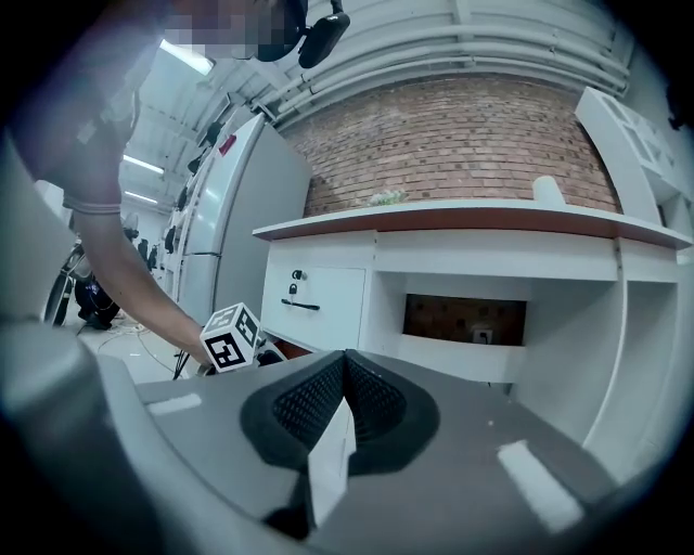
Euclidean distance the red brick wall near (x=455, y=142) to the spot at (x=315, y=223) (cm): 107
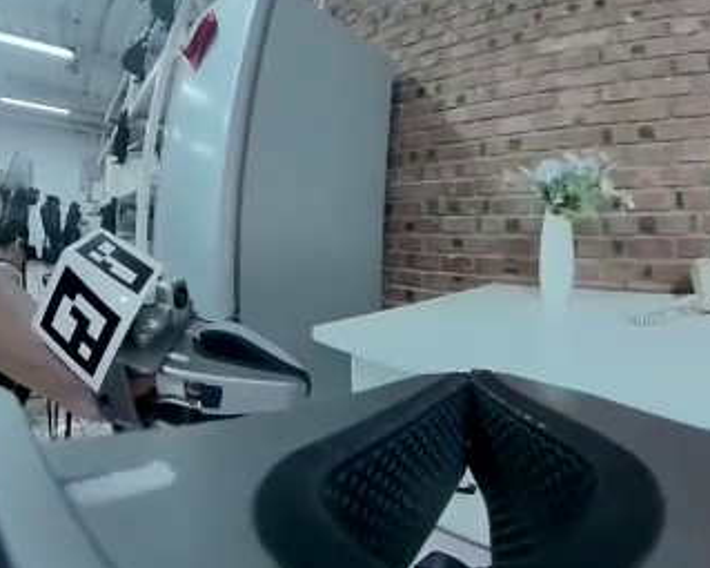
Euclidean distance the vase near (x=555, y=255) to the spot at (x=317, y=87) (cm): 74
